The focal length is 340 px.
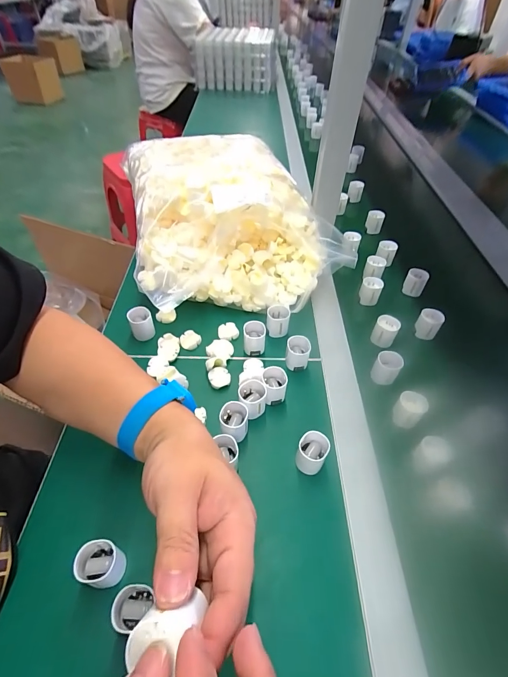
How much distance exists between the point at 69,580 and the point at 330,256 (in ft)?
1.47

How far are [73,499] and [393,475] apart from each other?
106.8cm

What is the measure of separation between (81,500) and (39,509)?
3.5 centimetres

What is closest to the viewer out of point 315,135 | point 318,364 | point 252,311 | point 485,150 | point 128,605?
point 128,605

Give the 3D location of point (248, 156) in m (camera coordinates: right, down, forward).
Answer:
(-0.009, -0.298, 0.561)

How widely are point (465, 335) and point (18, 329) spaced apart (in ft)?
3.50

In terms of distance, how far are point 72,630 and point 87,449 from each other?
144 mm

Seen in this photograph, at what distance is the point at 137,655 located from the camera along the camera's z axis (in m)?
0.16

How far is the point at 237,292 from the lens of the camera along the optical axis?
0.49 metres

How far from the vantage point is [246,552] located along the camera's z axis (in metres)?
0.19

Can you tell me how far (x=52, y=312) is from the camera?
0.32 metres

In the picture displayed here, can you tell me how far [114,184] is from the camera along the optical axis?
1463 mm

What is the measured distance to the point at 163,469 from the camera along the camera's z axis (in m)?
0.21

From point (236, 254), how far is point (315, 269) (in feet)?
0.39

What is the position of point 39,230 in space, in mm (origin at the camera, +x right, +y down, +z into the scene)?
(-530, -268, 849)

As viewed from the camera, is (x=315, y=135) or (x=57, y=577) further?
(x=315, y=135)

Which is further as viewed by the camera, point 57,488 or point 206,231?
point 206,231

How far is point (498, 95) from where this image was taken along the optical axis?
4.092 ft

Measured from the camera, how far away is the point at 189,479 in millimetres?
210

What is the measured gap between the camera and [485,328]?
95.2 centimetres

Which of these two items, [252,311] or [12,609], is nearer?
[12,609]

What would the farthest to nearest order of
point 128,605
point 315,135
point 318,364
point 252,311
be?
1. point 315,135
2. point 252,311
3. point 318,364
4. point 128,605

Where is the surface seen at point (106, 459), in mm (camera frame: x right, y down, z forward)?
(-150, 123, 350)
